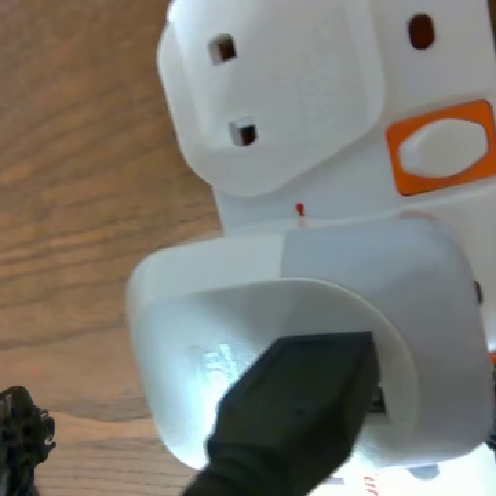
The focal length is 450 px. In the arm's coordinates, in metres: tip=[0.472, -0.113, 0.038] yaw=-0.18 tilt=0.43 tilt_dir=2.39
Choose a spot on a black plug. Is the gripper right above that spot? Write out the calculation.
Black plug: at (294, 407)
Going straight down, the gripper lands at: (244, 409)
Offset right in the image: about 0.021 m
Offset up in the image: about 0.025 m
Image right, in the arm's axes = (cos(yaw), sin(yaw)) = (cos(-0.18), sin(-0.18)) = (0.984, -0.179)
Image up, in the arm's axes = (-sin(yaw), cos(yaw)) = (0.179, 0.984)
Move = offset right * image right + offset up * image up = 0.021 * (0.984, -0.179) + 0.025 * (0.179, 0.984) = (0.025, 0.021) m
Goal = tip + move = (0.472, -0.113) + (0.025, 0.021) = (0.497, -0.092) m
Length of the move = sqrt(0.025^2 + 0.021^2) = 0.033 m
Lined up (within 0.02 m)? 0.033 >= 0.02, so no
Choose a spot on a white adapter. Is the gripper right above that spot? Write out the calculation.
White adapter: at (336, 97)
Going straight down, the gripper lands at: (244, 409)
Offset right in the image: about 0.015 m
Offset up in the image: about 0.065 m
Image right, in the arm's axes = (cos(yaw), sin(yaw)) = (cos(-0.18), sin(-0.18)) = (0.984, -0.179)
Image up, in the arm's axes = (-sin(yaw), cos(yaw)) = (0.179, 0.984)
Move = offset right * image right + offset up * image up = 0.015 * (0.984, -0.179) + 0.065 * (0.179, 0.984) = (0.026, 0.061) m
Goal = tip + move = (0.472, -0.113) + (0.026, 0.061) = (0.498, -0.052) m
Length of the move = sqrt(0.026^2 + 0.061^2) = 0.066 m
Lined up (within 0.02 m)? 0.066 >= 0.02, so no
